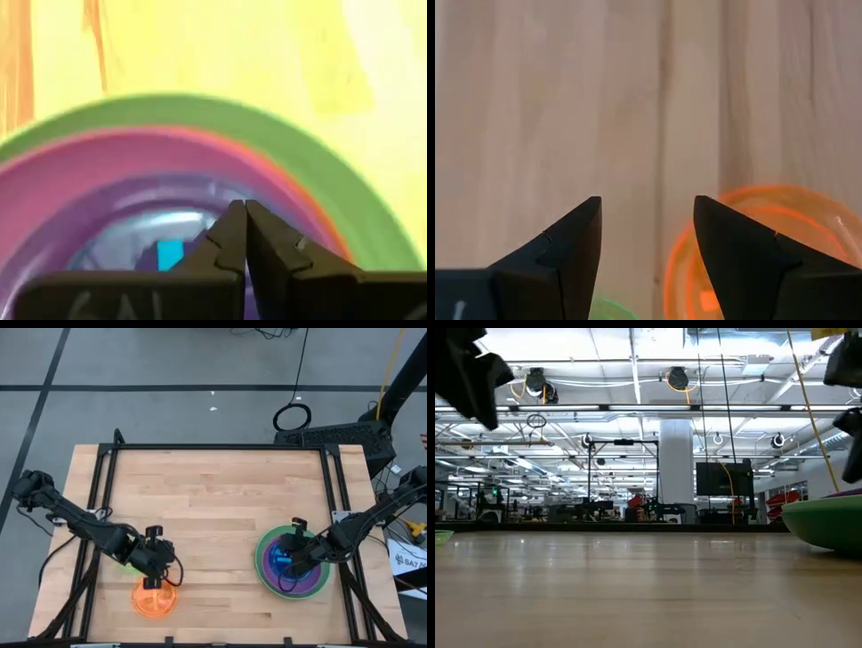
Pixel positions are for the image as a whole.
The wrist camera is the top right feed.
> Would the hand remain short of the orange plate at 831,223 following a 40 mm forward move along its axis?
Yes.
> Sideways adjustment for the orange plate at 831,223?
Right by 0.144 m.
